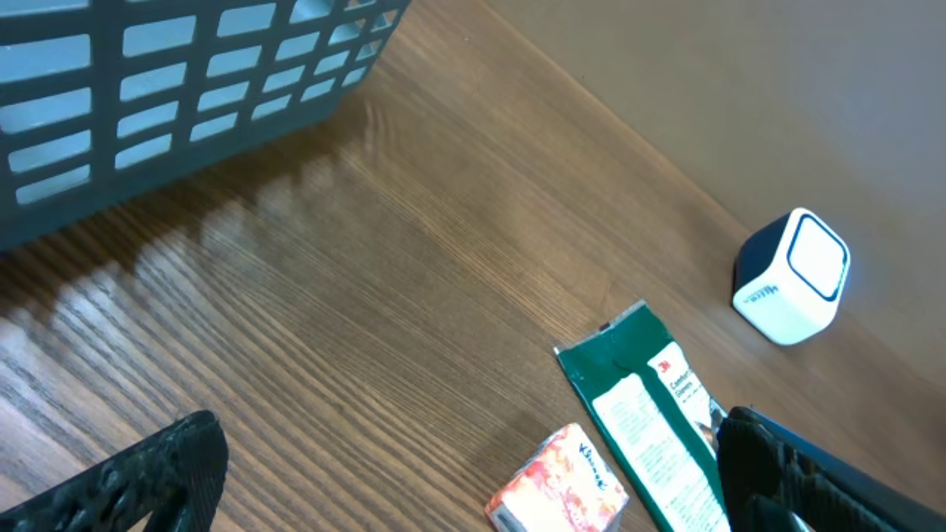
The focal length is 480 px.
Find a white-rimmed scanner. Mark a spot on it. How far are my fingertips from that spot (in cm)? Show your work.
Where the fingertips would meet: at (469, 437), depth ≈ 9.5 cm
White-rimmed scanner: at (793, 263), depth ≈ 48.5 cm
Forward = object depth - fingertip depth = 48.5 - 9.5 = 39.0 cm
Right of the fingertips ≈ 32.5 cm
Down from the fingertips ≈ -3.7 cm
Distance = √(forward² + right² + down²) = √(39.0² + 32.5² + (-3.7)²) = 50.9 cm
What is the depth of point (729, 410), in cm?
41.8
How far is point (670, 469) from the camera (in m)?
0.329
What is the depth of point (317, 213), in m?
0.309
